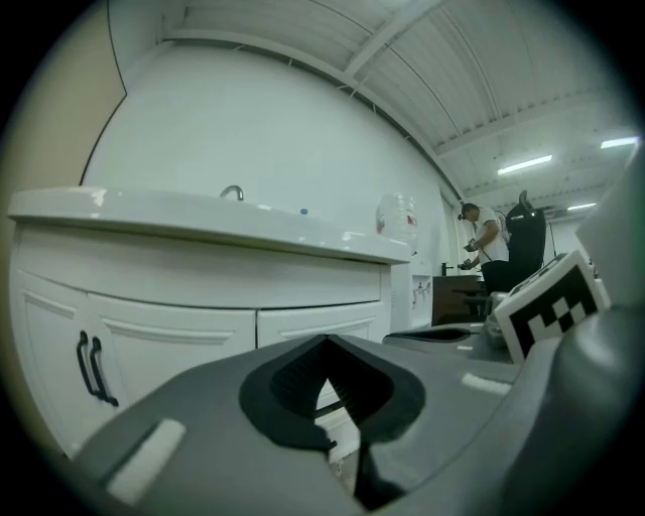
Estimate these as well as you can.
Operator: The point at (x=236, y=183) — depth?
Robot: Approximately 623 millimetres
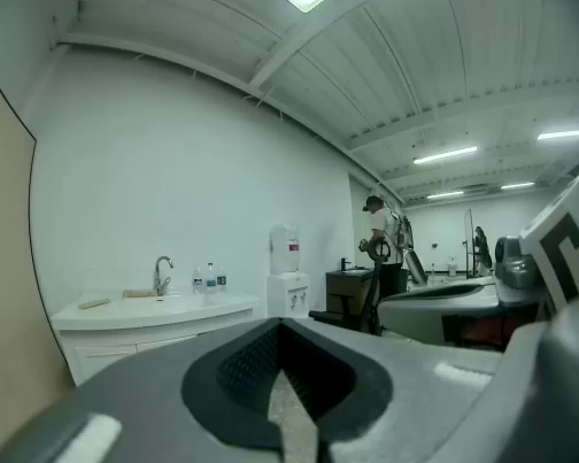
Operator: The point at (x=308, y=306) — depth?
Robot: Approximately 1584 millimetres
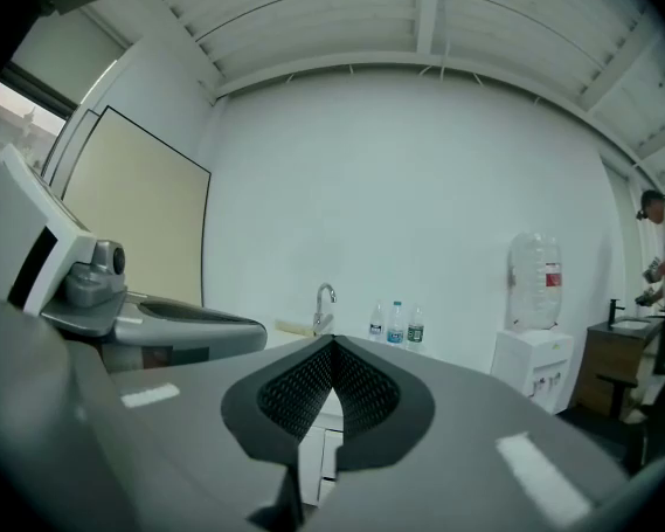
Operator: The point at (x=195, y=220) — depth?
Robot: Approximately 1057 millimetres
